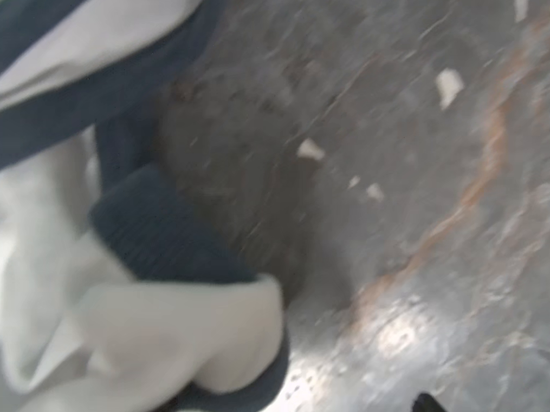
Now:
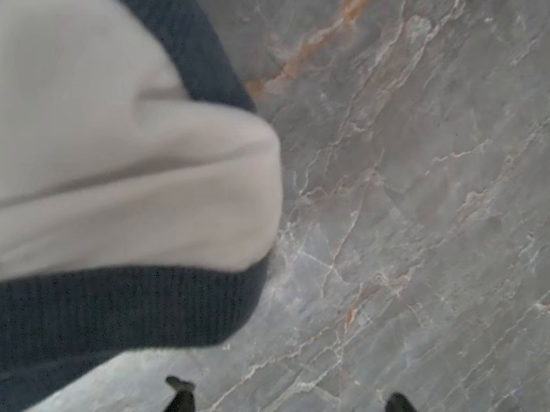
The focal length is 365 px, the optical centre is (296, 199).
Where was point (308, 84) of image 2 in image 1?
[436, 267]
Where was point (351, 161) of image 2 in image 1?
[492, 328]
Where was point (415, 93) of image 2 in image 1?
out of view
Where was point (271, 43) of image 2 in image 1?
[397, 243]
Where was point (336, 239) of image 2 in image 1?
[487, 404]
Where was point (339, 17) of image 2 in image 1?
[459, 207]
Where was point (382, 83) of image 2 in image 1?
[515, 251]
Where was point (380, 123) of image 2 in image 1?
[520, 288]
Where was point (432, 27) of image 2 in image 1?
out of view
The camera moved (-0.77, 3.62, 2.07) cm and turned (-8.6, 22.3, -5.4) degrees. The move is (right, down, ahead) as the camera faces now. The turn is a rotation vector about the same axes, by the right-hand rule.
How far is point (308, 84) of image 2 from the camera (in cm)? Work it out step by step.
In image 1: (436, 267)
Lens distortion: small, but non-square pixels can throw off triangulation
Estimated depth: about 10.8 cm
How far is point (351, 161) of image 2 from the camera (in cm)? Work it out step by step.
In image 1: (492, 328)
Lens distortion: small, but non-square pixels can throw off triangulation
Estimated depth: about 12.2 cm
